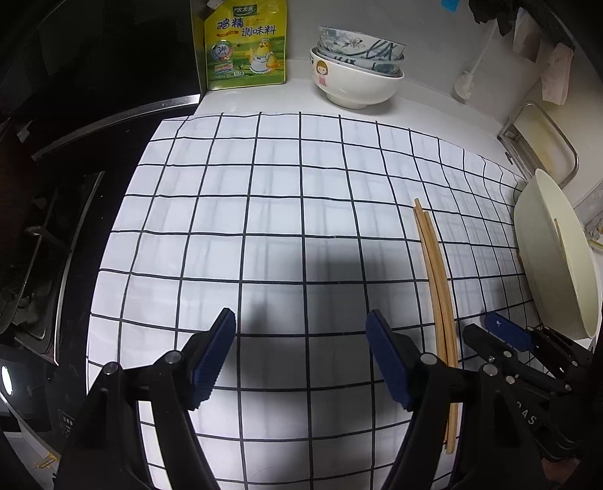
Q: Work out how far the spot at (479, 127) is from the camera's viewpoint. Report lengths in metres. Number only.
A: 0.365
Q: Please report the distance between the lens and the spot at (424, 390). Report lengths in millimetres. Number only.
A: 57
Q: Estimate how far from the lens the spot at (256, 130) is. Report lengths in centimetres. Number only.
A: 22.6
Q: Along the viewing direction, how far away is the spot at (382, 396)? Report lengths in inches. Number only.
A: 5.5
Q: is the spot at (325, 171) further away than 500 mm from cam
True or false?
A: False.
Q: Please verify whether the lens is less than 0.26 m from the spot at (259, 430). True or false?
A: True.
